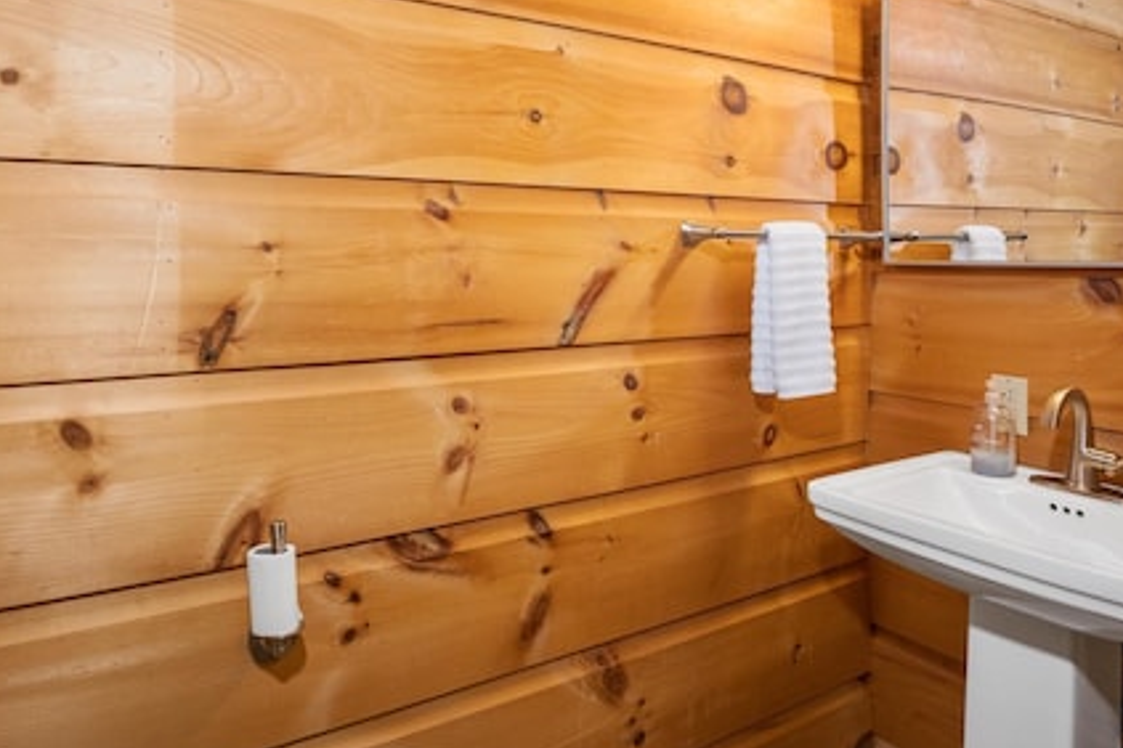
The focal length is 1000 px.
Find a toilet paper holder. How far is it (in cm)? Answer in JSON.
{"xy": [272, 598], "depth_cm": 128.6}
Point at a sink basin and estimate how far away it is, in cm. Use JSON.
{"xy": [1052, 547], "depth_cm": 140.4}
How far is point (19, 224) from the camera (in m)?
1.243
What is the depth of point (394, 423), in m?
1.472
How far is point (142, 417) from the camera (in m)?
1.306
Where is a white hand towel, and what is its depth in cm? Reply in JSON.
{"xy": [792, 314], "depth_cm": 172.7}
